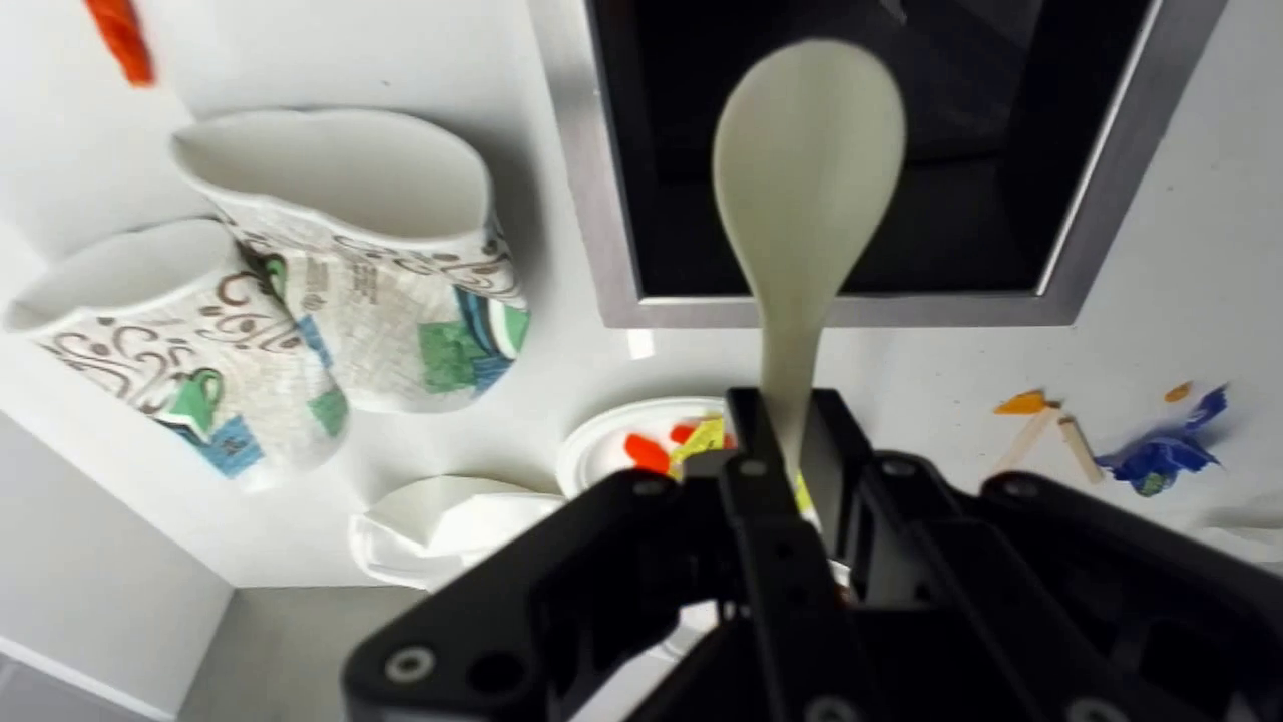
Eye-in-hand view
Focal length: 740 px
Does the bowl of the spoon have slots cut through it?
No, it's solid.
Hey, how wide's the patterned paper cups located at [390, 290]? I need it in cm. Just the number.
11.6
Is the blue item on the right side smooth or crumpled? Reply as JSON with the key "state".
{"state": "crumpled"}
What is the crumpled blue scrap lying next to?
It is lying next to a couple of small, pale stick-like pieces and some orange bits.
